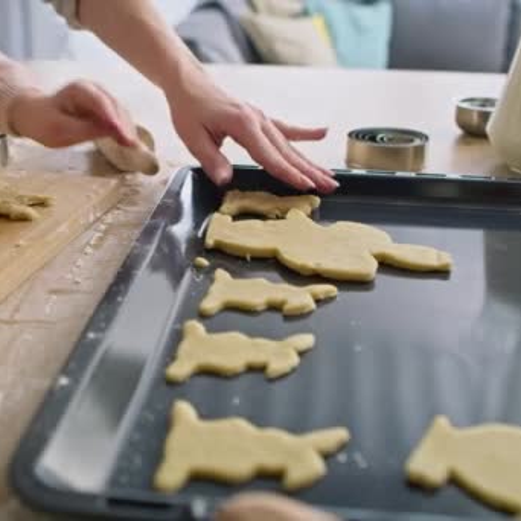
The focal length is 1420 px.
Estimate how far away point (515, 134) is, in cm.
125.2
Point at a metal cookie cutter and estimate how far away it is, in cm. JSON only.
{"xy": [386, 150], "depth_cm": 129.9}
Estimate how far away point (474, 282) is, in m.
1.06
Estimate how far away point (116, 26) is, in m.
1.28
